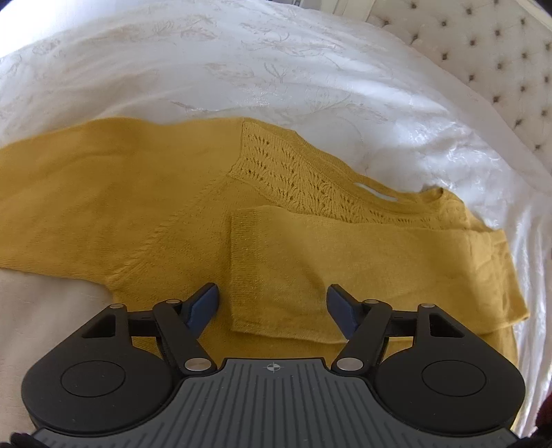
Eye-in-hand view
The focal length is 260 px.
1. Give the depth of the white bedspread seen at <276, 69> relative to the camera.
It's 12.0in away.
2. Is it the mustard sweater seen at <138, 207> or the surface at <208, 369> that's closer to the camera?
The surface at <208, 369>, it seems.
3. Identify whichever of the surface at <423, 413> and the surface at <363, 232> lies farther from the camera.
The surface at <363, 232> is further.
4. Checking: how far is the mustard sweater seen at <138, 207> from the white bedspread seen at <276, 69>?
Around 10.7in.
